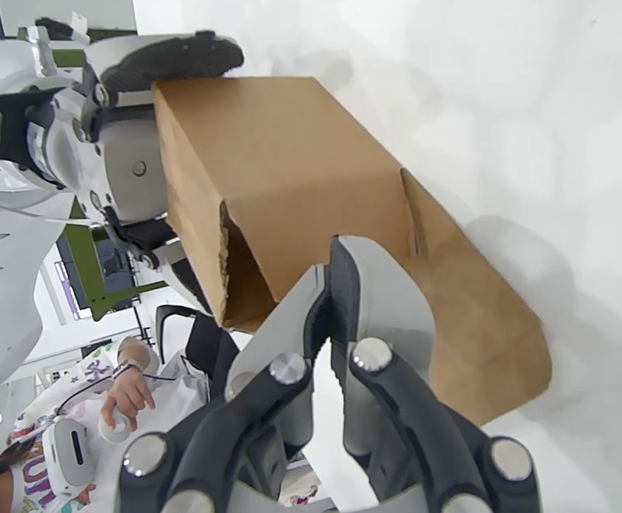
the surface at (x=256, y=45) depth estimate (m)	0.24
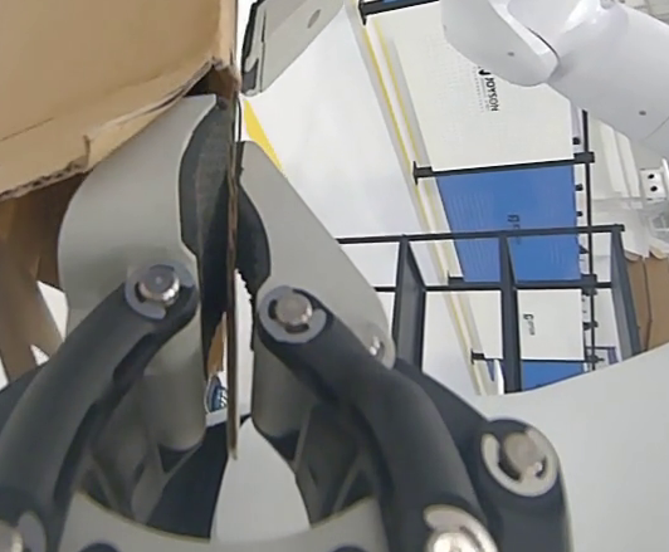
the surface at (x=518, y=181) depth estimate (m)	4.29
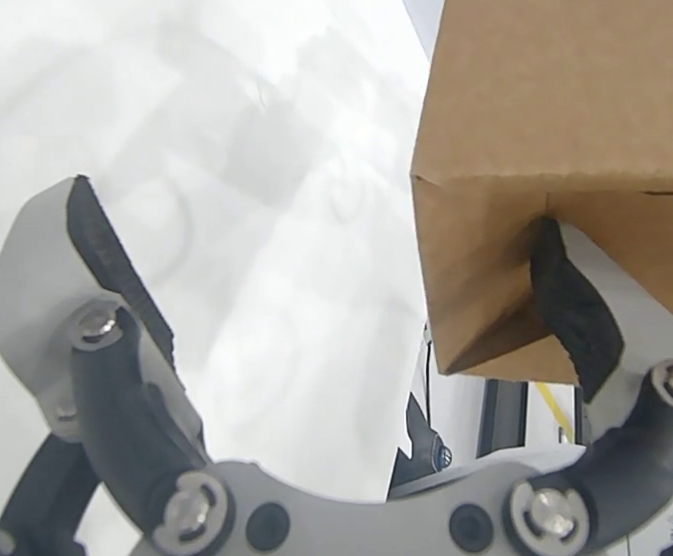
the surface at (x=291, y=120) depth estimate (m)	0.36
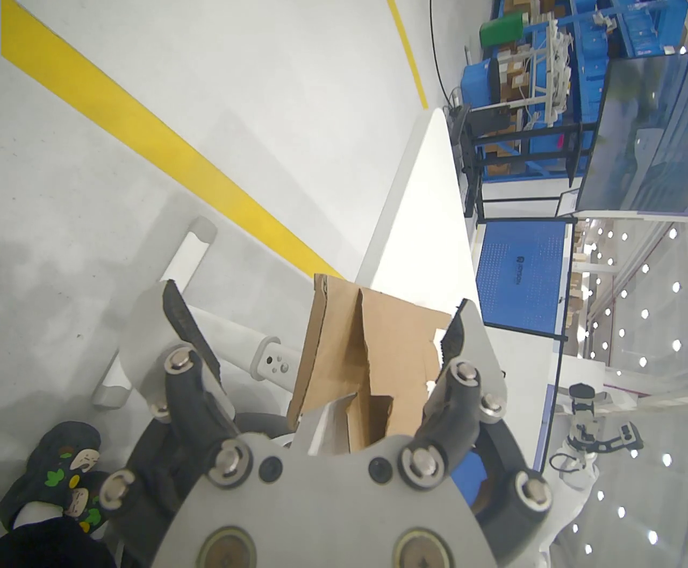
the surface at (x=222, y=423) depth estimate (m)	0.07
